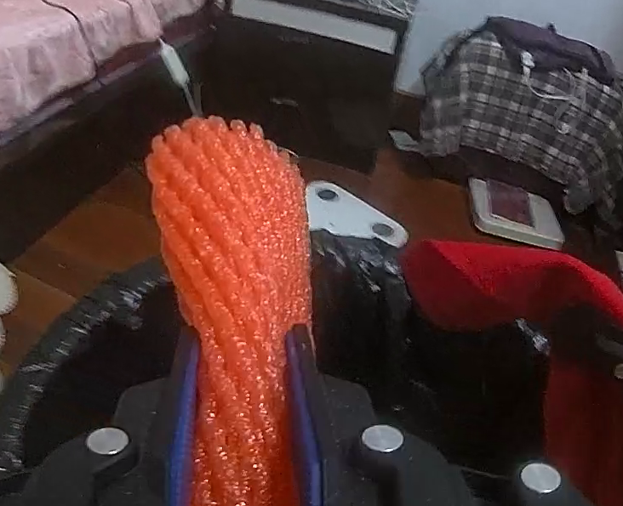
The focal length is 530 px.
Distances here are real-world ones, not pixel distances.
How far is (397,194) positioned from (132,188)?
709 millimetres

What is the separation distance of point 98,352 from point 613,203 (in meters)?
1.57

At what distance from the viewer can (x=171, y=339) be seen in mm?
286

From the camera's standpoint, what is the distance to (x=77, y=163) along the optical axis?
3.502ft

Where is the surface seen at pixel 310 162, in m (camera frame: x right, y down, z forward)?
(-0.002, -0.255, 1.469)

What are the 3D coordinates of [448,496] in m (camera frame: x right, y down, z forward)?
(0.021, 0.036, 0.069)

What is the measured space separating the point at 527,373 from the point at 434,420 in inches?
3.29

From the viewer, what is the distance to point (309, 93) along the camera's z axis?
1.39 m

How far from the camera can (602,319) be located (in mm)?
165

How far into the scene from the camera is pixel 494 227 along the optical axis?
133.2 cm

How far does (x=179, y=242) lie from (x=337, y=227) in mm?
1114

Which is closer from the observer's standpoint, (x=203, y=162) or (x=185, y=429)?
(x=185, y=429)

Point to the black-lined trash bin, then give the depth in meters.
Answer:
(64,351), 0.226 meters

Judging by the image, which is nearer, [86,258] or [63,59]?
[63,59]

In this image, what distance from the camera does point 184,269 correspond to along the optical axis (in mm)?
123

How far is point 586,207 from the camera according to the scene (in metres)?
1.46

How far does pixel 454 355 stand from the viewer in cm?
34.0

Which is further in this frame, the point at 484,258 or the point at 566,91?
the point at 566,91

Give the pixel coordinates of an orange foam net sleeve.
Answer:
(238, 292)
